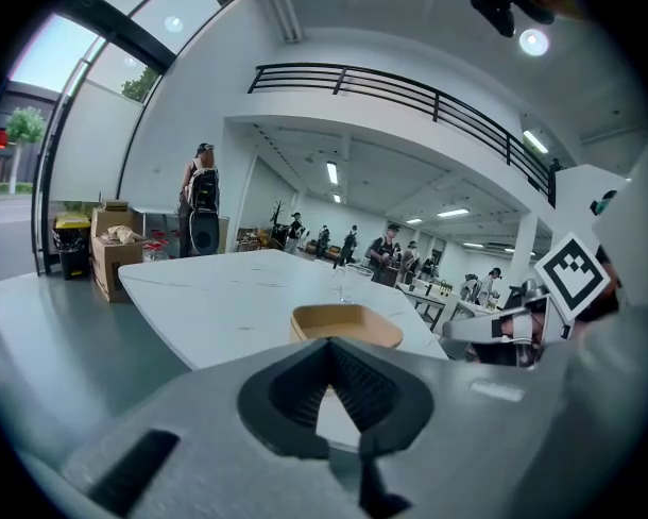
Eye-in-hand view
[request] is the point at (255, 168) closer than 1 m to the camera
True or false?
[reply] False.
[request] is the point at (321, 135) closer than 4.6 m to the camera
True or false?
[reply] True.
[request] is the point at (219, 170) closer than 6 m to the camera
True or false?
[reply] True.
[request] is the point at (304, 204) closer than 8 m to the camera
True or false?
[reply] True.
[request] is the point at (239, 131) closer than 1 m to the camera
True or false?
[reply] False.
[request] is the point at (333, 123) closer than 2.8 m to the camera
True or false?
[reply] True.
